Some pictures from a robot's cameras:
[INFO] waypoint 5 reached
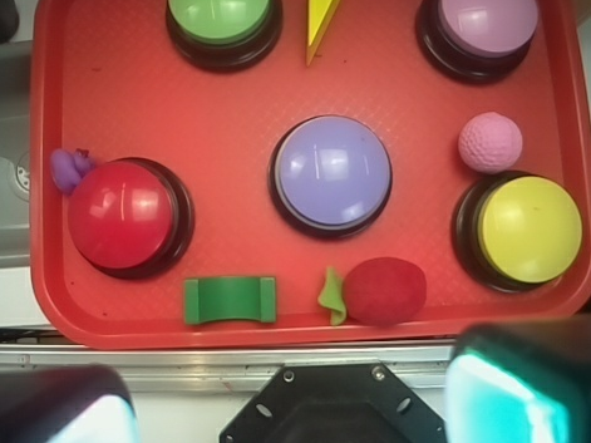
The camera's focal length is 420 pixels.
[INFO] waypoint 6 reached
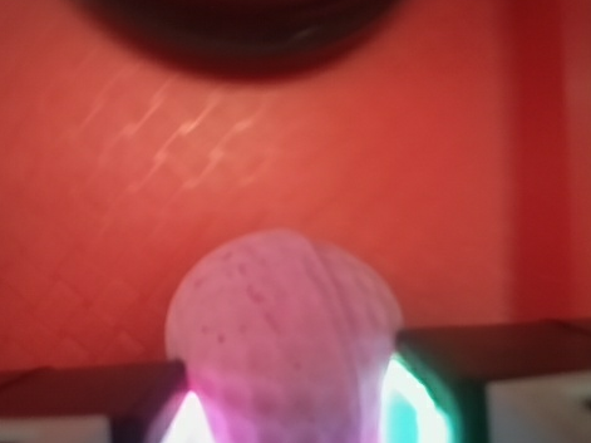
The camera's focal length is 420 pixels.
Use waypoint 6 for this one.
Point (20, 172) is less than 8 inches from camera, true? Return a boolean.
True
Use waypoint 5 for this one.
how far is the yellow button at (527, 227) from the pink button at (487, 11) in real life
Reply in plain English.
Measured point to point, the pink button at (487, 11) and the yellow button at (527, 227) are 6.6 inches apart.
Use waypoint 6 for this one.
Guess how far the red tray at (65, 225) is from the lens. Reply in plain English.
The distance from the camera to the red tray at (65, 225) is 3.4 inches.
